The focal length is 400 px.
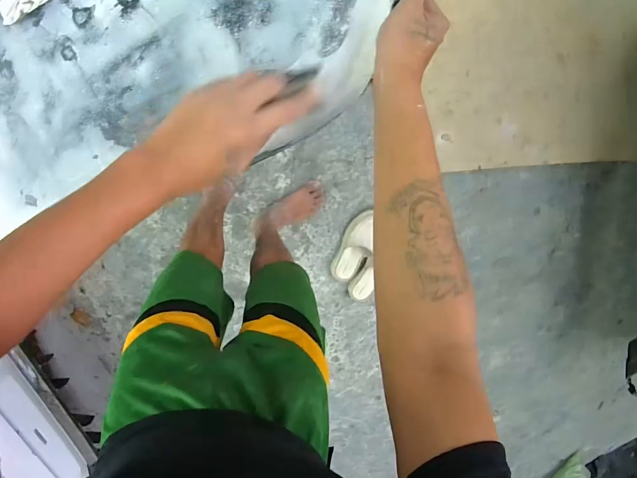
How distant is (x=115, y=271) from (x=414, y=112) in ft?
4.32

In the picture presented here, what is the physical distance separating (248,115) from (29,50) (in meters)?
0.30

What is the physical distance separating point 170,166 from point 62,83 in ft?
0.71

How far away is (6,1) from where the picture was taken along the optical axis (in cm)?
28.8

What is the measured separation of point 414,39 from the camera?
32.6 centimetres

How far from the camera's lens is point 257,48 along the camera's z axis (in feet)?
1.19

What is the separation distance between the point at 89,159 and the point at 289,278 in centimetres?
51.6

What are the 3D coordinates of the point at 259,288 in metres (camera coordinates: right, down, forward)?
(-0.121, 0.102, 0.805)

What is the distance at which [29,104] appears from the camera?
36.1 centimetres

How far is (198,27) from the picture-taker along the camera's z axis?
1.138ft

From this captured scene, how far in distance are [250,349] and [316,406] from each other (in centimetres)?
13.9

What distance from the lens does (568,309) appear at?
1565mm

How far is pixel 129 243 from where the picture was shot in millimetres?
1294

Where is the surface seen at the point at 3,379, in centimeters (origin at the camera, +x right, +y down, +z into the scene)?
(-109.7, 51.0, 101.3)

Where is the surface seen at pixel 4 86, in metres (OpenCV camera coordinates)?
(-0.372, -0.198, 0.345)

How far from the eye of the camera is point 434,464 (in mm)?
221

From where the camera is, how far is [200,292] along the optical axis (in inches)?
27.82
